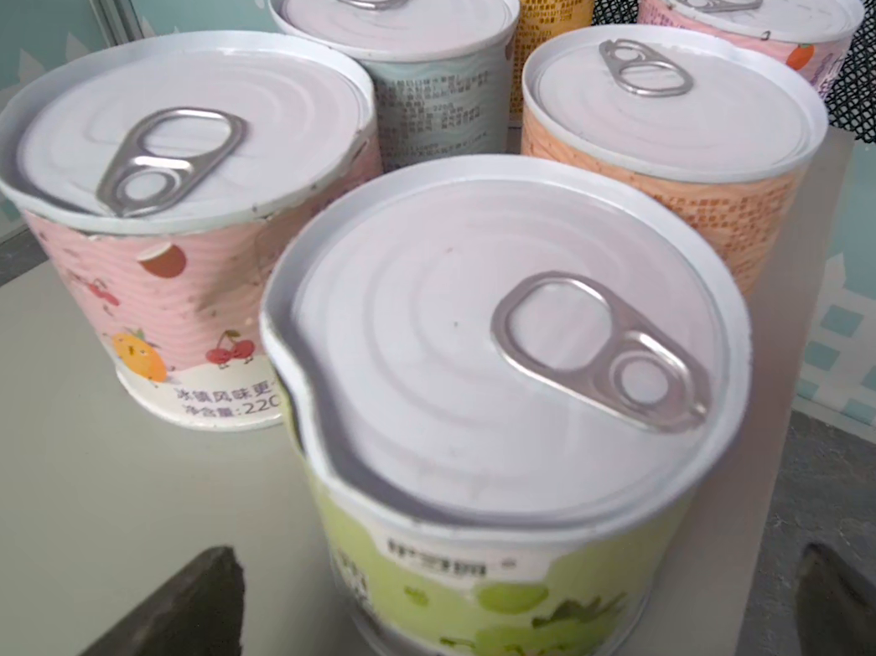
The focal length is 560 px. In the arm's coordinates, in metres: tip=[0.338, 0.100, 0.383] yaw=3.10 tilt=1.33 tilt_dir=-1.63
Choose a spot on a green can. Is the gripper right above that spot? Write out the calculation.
Green can: at (501, 395)
Where the gripper would land: (510, 586)
Error right in the picture ~ -0.004 m
Error up in the picture ~ 0.010 m
Picture right, in the arm's axes = (cos(yaw), sin(yaw)) = (cos(3.10), sin(3.10)) = (-0.999, 0.042)
Picture up, in the arm's axes = (-sin(yaw), cos(yaw)) = (-0.042, -0.999)
Move = error right * picture right + error up * picture up = -0.004 * (-0.999, 0.042) + 0.010 * (-0.042, -0.999) = (0.004, -0.010) m
Target = tip + move = (0.338, 0.100) + (0.004, -0.010) = (0.342, 0.090) m
Length of the move = sqrt(0.004**2 + (-0.010)**2) = 0.011 m
Lined up (within 0.02 m)? 0.011 < 0.02, so yes
